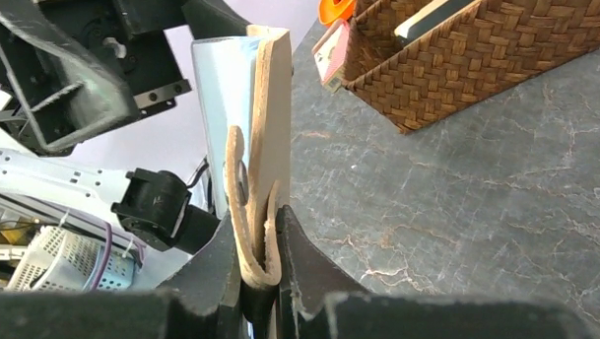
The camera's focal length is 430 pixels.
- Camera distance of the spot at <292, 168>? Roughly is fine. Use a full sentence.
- The spot at <292, 168> appears at a camera distance of 547 mm.
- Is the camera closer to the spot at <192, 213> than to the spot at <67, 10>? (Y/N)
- N
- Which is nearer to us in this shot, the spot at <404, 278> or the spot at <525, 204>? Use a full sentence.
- Between the spot at <404, 278> and the spot at <525, 204>, the one closer to the camera is the spot at <525, 204>.
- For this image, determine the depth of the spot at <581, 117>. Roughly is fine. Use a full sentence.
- In camera coordinates, the spot at <581, 117> has a depth of 273 mm.
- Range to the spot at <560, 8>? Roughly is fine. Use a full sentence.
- The spot at <560, 8> sits 263 mm from the camera.
